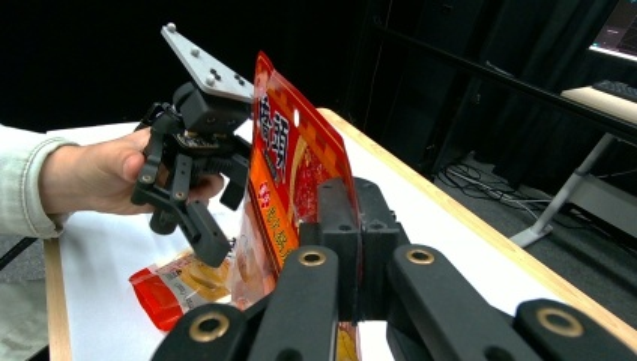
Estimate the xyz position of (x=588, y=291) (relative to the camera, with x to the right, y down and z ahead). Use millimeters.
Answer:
(1173, 480, 1408)

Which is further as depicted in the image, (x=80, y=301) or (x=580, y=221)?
(x=580, y=221)

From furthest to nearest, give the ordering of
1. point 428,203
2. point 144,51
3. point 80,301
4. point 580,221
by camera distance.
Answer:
point 580,221 → point 144,51 → point 428,203 → point 80,301

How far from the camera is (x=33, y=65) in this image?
908 millimetres

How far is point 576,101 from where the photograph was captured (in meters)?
0.972

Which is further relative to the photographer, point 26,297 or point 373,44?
point 373,44

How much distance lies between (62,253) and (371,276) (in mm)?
400

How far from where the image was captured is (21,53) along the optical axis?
2.886 feet

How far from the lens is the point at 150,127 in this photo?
0.247 meters

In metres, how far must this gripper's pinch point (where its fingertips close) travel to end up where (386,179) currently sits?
0.487

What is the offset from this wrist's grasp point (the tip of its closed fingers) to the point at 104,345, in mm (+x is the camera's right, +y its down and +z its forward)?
(-195, 137, 170)

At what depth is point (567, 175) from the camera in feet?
6.104

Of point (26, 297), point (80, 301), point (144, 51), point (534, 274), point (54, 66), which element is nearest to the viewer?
point (80, 301)

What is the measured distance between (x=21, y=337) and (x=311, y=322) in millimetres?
442

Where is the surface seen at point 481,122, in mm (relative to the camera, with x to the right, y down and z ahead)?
(975, -345, 1939)

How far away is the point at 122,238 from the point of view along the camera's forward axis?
380 mm

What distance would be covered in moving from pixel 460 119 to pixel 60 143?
169.3 centimetres

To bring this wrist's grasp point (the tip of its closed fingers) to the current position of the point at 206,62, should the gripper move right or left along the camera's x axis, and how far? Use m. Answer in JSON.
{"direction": "left", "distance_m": 0.094}

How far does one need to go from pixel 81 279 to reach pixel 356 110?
153.0cm

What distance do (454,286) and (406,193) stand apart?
1.689 ft

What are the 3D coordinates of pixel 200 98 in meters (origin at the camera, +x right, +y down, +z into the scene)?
(-0.086, -0.060, 0.238)

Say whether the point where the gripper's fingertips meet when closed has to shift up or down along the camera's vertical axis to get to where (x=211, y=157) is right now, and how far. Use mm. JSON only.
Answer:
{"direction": "up", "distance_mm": 26}

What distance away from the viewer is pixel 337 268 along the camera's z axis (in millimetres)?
67

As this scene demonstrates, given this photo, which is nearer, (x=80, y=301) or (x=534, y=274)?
(x=80, y=301)

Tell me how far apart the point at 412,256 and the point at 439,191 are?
22.23 inches

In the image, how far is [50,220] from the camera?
0.982 feet

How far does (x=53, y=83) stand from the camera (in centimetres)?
95.6
